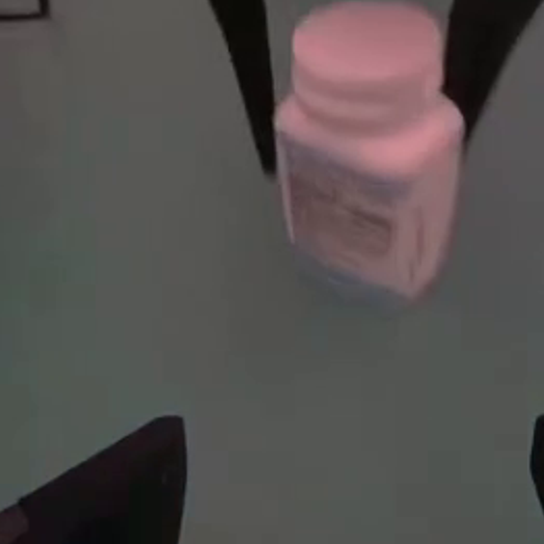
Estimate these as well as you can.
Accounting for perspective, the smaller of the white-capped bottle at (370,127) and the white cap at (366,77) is the white cap.
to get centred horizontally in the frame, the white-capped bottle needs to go left.
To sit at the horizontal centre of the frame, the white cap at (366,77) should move left.
